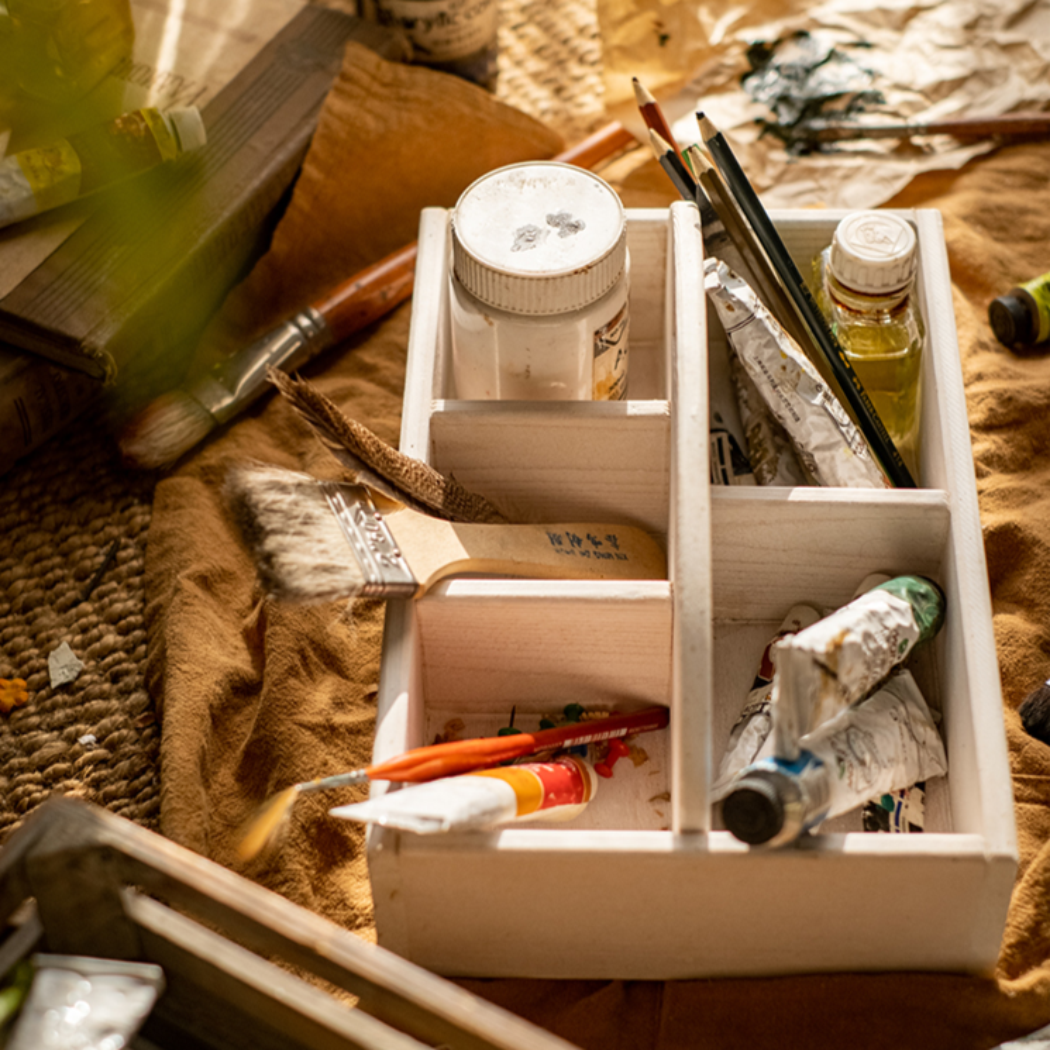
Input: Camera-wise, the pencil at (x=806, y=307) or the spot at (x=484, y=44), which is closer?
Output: the pencil at (x=806, y=307)
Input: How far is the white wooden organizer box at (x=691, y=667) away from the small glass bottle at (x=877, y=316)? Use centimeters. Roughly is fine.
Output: about 17 cm
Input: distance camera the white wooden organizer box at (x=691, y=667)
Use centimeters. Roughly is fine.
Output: about 56 cm
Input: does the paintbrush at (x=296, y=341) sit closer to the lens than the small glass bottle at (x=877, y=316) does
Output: no
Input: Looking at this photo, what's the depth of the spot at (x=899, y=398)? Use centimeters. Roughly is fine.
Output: about 69 cm
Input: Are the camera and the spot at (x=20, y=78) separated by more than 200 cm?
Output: no
